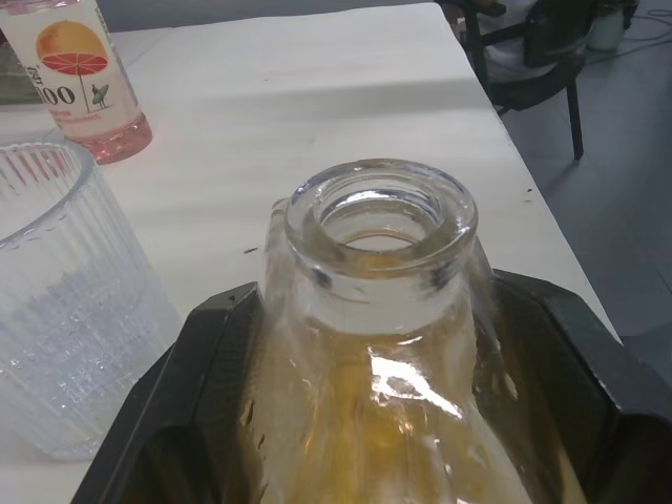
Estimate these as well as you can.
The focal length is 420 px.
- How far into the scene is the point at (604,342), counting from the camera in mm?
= 63
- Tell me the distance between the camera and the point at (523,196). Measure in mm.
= 236
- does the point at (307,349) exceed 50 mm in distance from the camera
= yes
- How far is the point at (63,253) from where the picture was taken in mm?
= 109
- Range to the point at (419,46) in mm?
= 451
